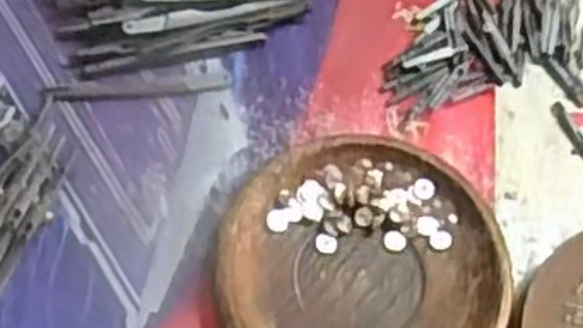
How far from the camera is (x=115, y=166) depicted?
1.300 ft

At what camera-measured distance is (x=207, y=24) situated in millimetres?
422

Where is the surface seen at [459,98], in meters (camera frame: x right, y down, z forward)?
(0.072, -0.028, 0.430)

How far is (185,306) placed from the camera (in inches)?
14.78

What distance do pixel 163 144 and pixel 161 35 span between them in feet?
0.161

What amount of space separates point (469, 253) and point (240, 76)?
123mm

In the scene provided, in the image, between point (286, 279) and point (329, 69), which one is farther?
point (329, 69)

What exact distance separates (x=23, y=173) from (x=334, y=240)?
0.417ft

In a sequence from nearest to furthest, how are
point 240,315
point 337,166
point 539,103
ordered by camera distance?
point 240,315, point 337,166, point 539,103

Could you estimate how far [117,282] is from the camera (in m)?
0.375

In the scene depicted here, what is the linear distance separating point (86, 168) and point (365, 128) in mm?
120

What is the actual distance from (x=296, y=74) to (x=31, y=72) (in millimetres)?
115

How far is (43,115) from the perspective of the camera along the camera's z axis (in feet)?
1.305

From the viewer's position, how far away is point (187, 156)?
0.404 meters

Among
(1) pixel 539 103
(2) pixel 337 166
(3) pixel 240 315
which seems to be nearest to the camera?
(3) pixel 240 315

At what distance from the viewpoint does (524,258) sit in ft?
1.321

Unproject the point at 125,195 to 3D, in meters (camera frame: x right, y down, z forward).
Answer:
(-0.068, 0.013, 0.391)

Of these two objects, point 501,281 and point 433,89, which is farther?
point 433,89

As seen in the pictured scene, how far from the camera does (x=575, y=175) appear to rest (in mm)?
424

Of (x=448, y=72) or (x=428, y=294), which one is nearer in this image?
(x=428, y=294)

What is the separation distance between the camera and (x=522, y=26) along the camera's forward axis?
0.447 metres

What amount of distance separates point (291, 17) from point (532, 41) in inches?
4.22

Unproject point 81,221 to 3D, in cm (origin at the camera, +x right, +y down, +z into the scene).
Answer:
(-8.4, 2.3, 38.3)
